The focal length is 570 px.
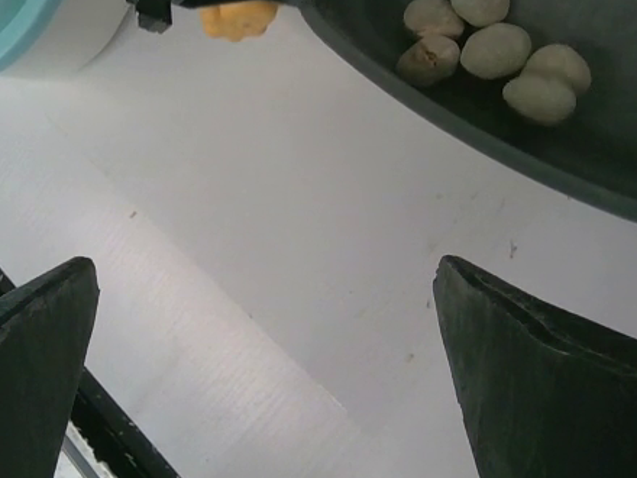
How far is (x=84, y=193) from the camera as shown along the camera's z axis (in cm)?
38.1

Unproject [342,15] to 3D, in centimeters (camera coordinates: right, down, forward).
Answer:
(1.3, -12.6, 31.2)

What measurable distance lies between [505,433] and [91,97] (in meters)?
0.36

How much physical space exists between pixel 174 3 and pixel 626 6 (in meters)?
0.23

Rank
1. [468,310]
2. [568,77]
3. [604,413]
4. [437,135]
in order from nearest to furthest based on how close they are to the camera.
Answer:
1. [604,413]
2. [468,310]
3. [568,77]
4. [437,135]

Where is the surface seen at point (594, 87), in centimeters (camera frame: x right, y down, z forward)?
(14.1, -7.8, 29.6)

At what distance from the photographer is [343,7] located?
1.036 feet

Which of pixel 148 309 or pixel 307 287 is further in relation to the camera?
pixel 148 309

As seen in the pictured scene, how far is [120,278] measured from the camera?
37.2 cm

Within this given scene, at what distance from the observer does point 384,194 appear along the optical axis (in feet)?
1.07

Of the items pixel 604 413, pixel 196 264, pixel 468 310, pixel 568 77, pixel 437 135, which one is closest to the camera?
pixel 604 413

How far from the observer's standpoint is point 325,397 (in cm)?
33.3

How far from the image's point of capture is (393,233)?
0.32 m

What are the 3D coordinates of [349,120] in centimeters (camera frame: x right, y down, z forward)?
(1.8, -7.0, 33.2)

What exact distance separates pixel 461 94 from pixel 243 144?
132 millimetres

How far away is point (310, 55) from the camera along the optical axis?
0.34 m

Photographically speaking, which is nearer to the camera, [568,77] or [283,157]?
[568,77]

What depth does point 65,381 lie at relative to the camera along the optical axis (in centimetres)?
12.3

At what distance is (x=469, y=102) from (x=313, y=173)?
9.6 cm

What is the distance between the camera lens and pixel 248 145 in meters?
0.35

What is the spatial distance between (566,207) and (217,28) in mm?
201
